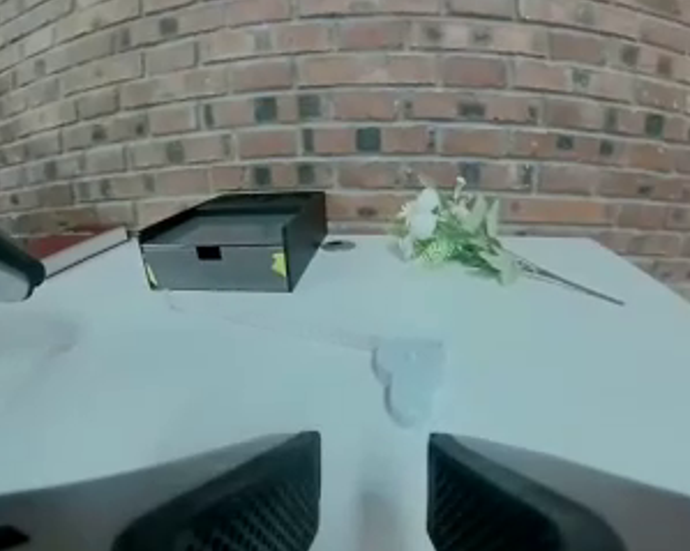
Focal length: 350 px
Camera distance of the point at (x=160, y=157)?
(1) 633 mm
(2) 5287 mm
(3) 1284 mm
(4) 2606 mm
1

Estimate the distance that separates the point at (x=626, y=210) and the point at (x=501, y=335).
(1) 945 mm
(2) 253 mm
(3) 489 mm
(4) 1827 mm
3

Answer this for the image: the point at (x=368, y=231) closer to the camera than the point at (x=458, y=114)?
(1) Yes
(2) No
2

depth of the point at (x=626, y=210) relative to the point at (x=552, y=349), how much more
(1) 505 mm
(2) 135 mm
(3) 262 mm
(4) 976 mm
3

Compare the point at (x=635, y=151) with the point at (x=501, y=335): which one is closer to the camera?
(1) the point at (x=635, y=151)
(2) the point at (x=501, y=335)
2

How far off is the point at (x=635, y=151) from the point at (x=160, y=157)?
(1) 7385 mm
(2) 908 mm
(3) 3672 mm
(4) 1825 mm
2

In the actual world, the point at (x=458, y=114) is how far from the point at (x=552, y=349)?
(1) 423 mm
(2) 2097 mm
(3) 1230 mm
(4) 722 mm
1

